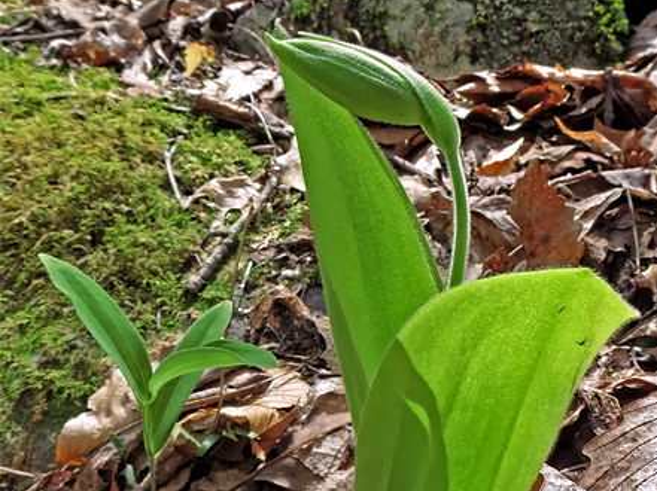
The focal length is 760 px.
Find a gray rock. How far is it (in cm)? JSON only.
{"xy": [471, 6], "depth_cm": 118.3}
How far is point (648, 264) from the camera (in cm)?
73.2
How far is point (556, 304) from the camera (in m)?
0.359
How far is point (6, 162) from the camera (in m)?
0.877
